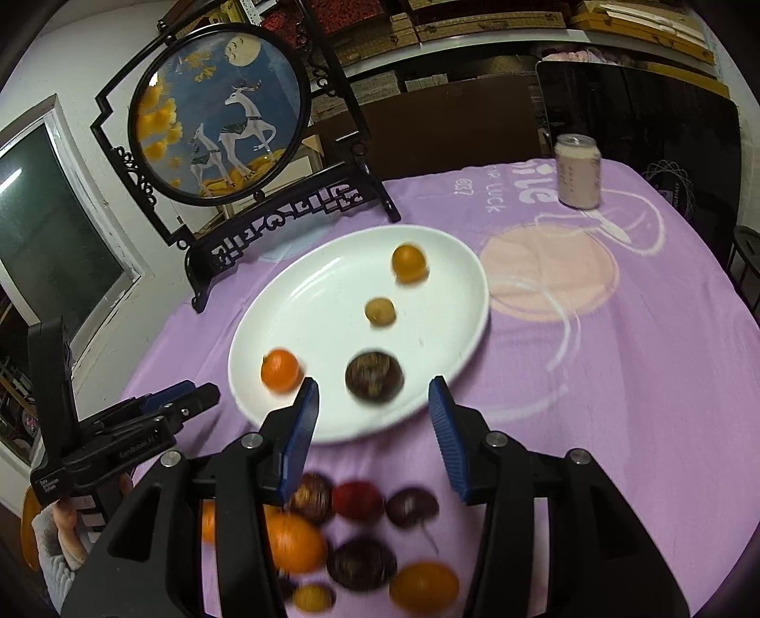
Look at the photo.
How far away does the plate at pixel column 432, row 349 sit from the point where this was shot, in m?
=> 0.229 m.
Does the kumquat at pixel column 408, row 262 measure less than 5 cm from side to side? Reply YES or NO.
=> YES.
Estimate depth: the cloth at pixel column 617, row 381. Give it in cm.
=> 15.1 cm.
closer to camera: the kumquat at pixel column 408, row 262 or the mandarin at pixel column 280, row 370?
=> The mandarin.
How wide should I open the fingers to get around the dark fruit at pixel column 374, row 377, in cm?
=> 4.2 cm.
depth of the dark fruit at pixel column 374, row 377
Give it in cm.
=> 19.9 cm.
